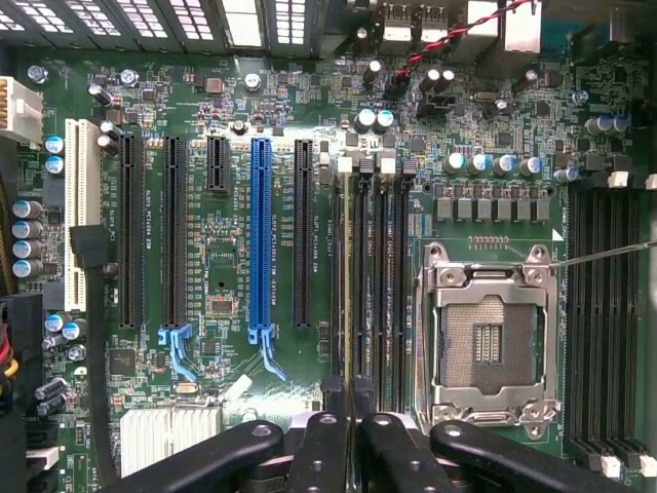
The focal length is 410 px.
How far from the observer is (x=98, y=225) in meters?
0.179

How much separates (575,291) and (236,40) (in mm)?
212

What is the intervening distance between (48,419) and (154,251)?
0.096m

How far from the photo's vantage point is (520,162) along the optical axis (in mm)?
211

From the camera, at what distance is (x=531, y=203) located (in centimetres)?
20.8

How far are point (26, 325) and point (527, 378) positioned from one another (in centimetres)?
24.4

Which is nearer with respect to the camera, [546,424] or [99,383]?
[99,383]

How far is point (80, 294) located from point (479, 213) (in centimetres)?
19.3

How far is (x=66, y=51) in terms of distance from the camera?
7.54 inches

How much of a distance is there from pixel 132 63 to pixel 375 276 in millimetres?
158

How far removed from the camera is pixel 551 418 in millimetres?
210

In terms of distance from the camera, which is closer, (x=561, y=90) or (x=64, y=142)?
(x=64, y=142)

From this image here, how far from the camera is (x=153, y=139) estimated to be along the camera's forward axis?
19.6 cm

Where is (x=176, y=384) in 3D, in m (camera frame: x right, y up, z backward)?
(-0.075, -0.066, -0.198)

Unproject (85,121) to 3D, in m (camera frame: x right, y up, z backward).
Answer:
(-0.108, 0.058, -0.179)

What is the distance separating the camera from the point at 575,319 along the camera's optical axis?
8.37 inches

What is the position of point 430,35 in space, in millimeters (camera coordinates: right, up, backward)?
(49, 103, -191)

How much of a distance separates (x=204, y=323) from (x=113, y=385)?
0.176 ft

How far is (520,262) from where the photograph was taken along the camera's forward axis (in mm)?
211

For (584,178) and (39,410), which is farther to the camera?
(584,178)

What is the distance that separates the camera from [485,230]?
21.0 centimetres
